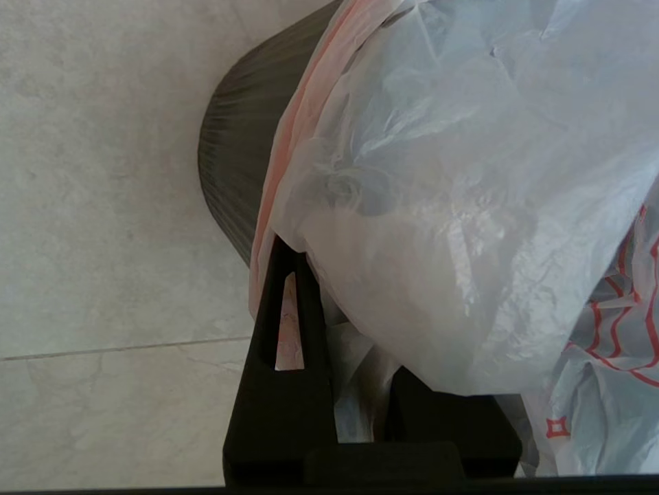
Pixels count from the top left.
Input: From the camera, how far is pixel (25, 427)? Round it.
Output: Approximately 33 cm.
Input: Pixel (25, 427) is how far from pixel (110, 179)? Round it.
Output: Approximately 21 cm.
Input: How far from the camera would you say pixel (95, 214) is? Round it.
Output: Approximately 31 cm.
